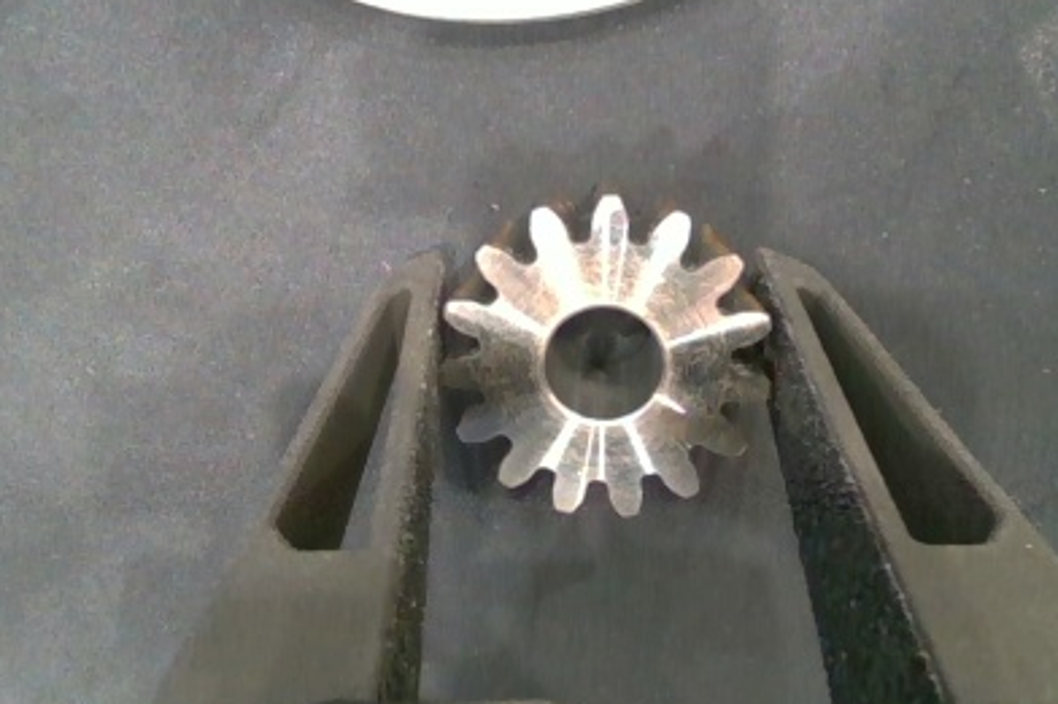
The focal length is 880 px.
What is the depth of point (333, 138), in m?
0.13
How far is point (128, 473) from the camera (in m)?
0.15
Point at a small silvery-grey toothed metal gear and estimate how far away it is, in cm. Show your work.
Location: (605, 376)
Edge pixels: (607, 198), (607, 484)
Size in pixels = 484 − 198 = 286 px
Actual size ≈ 3.8 cm
Distance from the camera = focal length × actual size ÷ size in pixels = 880 × 3.8 ÷ 286 = 11.7 cm
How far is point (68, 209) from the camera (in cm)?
13.8
